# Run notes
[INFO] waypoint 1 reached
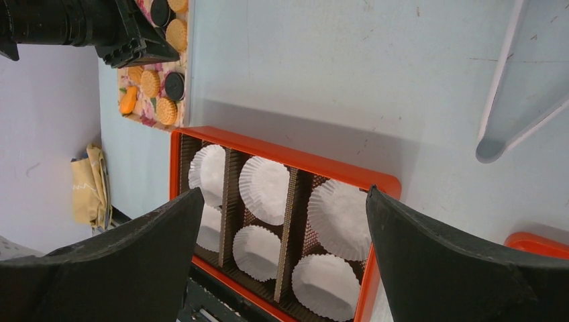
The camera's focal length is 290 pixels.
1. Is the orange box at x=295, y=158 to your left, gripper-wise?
No.
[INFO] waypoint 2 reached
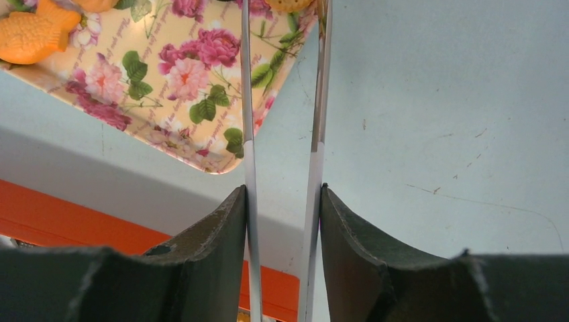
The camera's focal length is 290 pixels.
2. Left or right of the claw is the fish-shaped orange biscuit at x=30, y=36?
Left.
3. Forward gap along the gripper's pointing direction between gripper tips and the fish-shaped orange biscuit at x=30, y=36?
11.6 centimeters.
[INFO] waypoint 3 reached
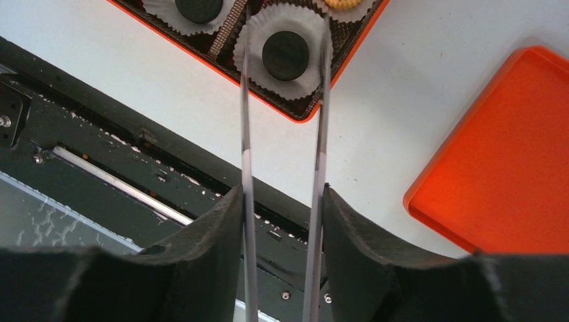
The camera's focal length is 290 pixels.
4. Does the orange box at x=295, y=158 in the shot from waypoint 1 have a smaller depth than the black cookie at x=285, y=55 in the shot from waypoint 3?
No.
